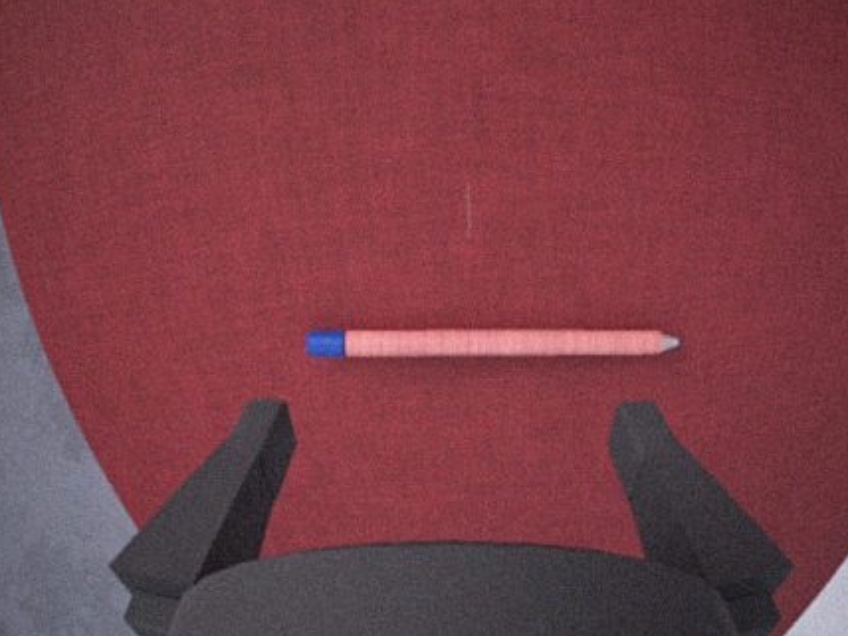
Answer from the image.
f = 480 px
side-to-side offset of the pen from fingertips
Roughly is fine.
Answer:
Right 1 cm.
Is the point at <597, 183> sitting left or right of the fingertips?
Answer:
Right.
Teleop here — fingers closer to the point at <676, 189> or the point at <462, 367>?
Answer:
The point at <462, 367>.
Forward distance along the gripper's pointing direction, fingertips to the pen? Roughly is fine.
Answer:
6 cm.
